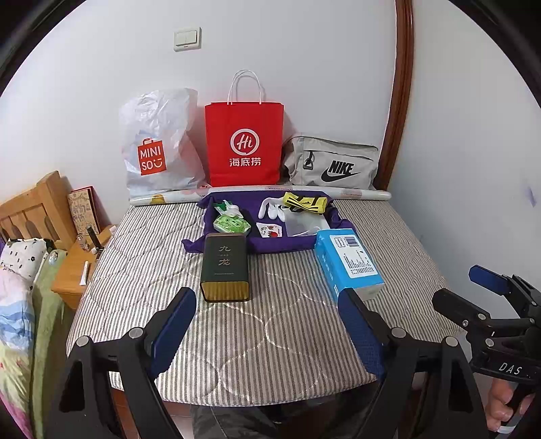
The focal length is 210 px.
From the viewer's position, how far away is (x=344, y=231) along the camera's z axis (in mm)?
431

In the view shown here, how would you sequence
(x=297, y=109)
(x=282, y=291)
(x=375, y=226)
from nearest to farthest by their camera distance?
(x=282, y=291)
(x=375, y=226)
(x=297, y=109)

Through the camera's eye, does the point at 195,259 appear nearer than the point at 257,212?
Yes

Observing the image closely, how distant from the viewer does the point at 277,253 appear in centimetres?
45.6

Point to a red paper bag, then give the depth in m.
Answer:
[244,145], 0.575 m

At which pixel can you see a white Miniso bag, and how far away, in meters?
[159, 148], 0.479 meters

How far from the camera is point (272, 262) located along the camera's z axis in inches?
17.10

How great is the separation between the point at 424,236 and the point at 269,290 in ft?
2.127

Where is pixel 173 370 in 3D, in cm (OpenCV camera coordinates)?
(-14.5, 20.8, 24.6)

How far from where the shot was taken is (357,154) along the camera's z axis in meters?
0.631

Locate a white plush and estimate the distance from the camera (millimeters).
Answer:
[270,207], 543 millimeters

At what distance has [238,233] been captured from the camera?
404mm

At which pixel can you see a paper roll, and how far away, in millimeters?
(366,194), 655 millimeters

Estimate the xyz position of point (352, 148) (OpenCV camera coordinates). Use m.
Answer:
(0.290, -0.295, 0.626)

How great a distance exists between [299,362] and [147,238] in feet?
1.448

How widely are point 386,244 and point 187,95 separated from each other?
691 millimetres

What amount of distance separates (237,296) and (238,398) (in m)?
0.174

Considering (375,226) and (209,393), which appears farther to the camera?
(375,226)

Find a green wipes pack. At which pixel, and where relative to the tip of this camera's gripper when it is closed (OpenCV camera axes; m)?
(232, 224), offset (-0.079, -0.059, 0.331)

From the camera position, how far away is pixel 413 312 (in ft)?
1.116

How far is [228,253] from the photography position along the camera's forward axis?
358mm

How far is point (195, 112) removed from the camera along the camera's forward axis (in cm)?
51.2

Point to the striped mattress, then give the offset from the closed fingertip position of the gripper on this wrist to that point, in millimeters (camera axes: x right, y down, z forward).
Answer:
(270, 330), offset (6, 123, 187)
